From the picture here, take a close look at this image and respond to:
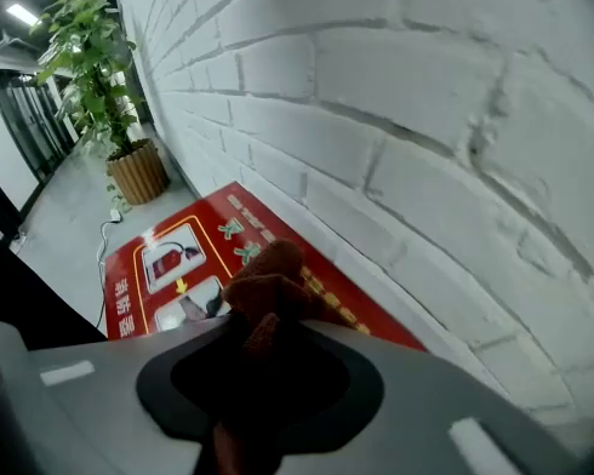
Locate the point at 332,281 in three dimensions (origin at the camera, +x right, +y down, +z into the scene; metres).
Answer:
(0.025, 0.030, 0.125)

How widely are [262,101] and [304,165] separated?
9.2 cm

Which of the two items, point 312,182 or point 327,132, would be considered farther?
point 312,182

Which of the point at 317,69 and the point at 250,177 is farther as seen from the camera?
the point at 250,177

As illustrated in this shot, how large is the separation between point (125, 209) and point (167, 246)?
141.6 centimetres

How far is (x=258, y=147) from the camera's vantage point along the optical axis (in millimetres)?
235

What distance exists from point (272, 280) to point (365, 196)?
0.104m

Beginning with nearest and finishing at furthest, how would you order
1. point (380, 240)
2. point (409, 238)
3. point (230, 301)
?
point (230, 301) → point (409, 238) → point (380, 240)

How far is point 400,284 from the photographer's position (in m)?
0.164

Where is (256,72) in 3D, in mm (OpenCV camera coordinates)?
(-38, -181, 154)

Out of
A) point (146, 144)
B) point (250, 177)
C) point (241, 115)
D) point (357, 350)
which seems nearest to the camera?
point (357, 350)

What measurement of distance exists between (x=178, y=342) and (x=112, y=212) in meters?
1.585

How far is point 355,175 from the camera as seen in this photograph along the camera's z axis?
146 millimetres

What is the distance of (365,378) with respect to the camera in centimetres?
5.4

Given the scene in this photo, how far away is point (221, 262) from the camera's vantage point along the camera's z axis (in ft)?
0.451

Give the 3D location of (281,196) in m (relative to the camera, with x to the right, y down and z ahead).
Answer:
(-0.021, -0.058, 0.256)

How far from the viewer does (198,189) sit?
2.747 feet

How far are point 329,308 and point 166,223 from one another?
0.183 m

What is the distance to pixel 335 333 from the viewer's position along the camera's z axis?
0.083m

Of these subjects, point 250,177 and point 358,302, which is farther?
point 250,177

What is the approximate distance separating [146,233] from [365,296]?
22.2cm

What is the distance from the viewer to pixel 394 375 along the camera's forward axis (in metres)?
0.053

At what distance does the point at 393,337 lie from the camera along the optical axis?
10.0 cm
